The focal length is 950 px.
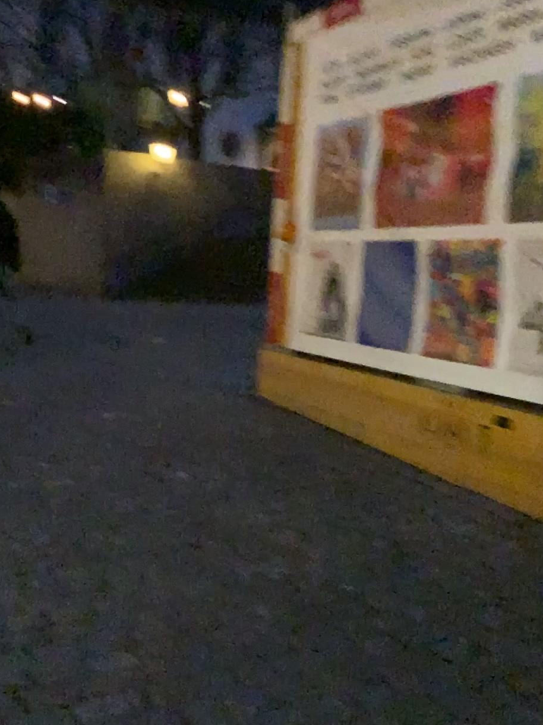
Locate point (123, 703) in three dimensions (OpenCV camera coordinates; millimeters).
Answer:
(-395, 909, 2498)

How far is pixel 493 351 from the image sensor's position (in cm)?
446

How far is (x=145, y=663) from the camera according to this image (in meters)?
2.72

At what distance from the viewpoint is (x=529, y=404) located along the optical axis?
4183 millimetres

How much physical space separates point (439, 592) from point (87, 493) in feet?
5.93

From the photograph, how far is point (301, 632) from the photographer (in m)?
2.95

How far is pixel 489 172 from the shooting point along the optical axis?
14.6 feet

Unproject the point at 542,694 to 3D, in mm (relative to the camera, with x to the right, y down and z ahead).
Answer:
(745, 913, 2599)

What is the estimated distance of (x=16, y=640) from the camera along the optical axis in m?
2.84

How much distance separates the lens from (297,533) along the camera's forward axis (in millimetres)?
3860

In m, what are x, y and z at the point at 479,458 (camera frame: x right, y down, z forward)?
(0.97, 0.45, 4.42)

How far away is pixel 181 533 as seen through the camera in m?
3.85

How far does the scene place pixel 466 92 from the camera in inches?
183
